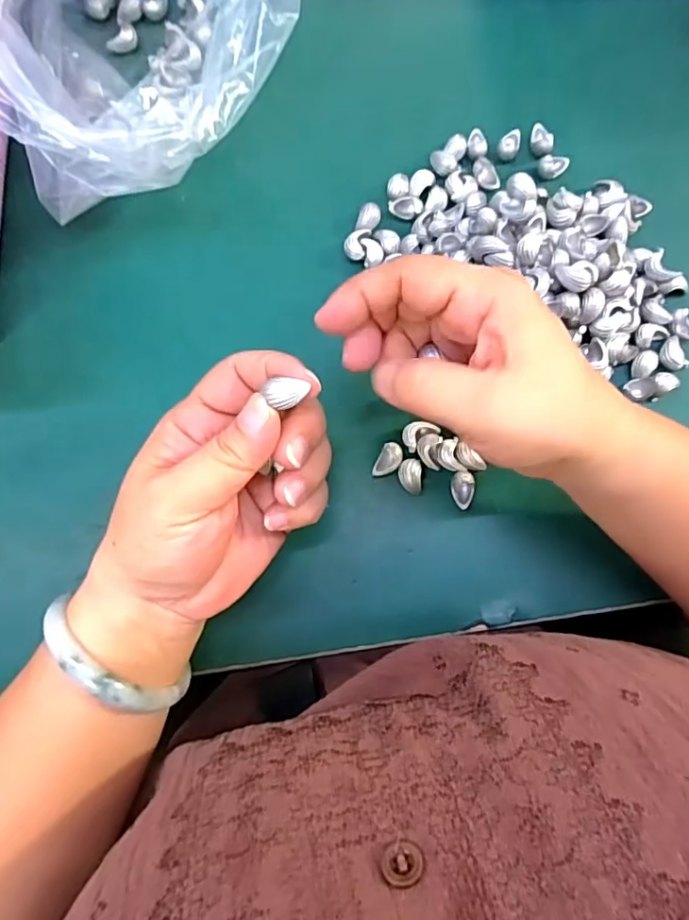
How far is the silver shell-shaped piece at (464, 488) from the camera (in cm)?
30.3
